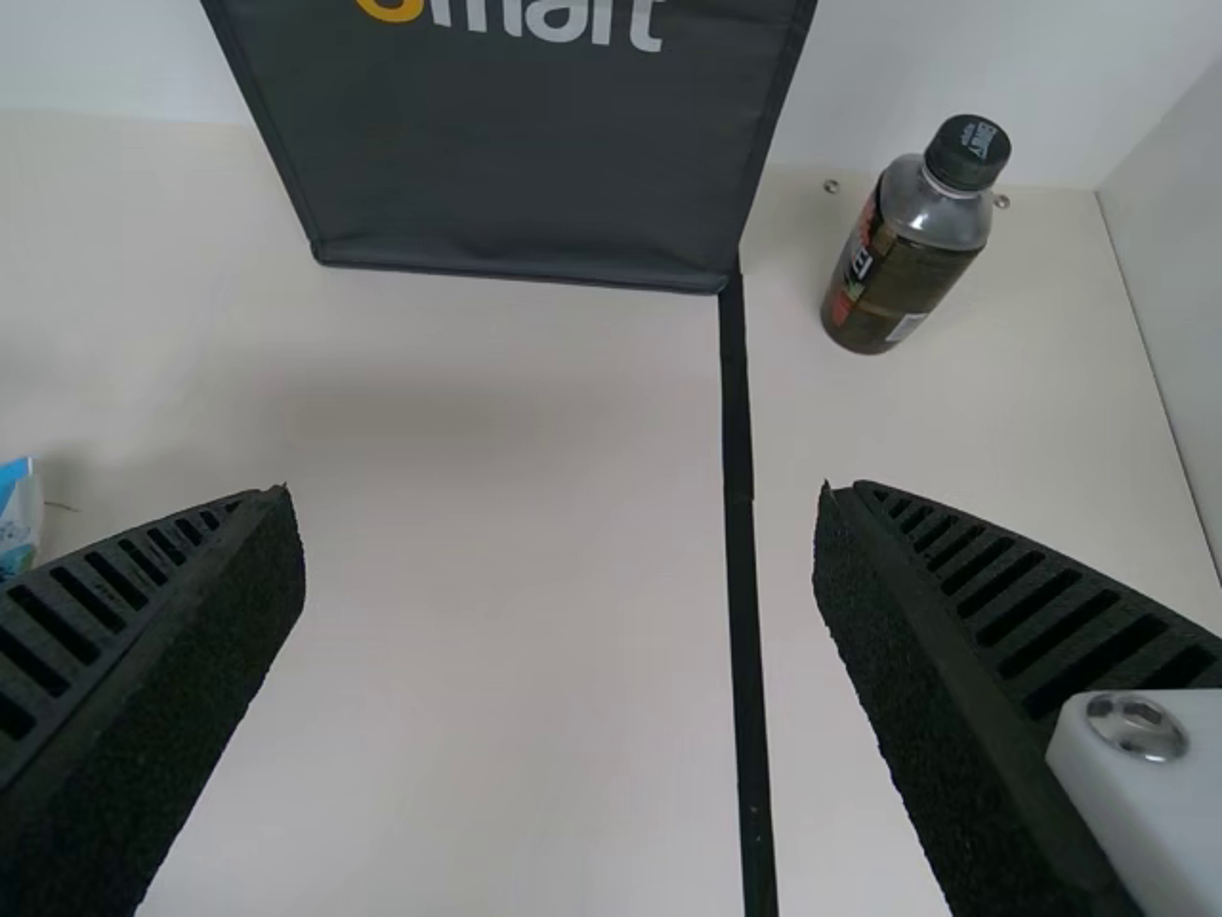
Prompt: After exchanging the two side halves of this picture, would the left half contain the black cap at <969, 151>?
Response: yes

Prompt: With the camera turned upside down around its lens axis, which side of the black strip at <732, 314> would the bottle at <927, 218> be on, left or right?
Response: left

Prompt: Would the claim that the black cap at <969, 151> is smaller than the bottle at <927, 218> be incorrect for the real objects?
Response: no

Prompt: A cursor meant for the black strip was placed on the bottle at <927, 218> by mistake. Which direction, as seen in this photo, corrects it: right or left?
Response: left

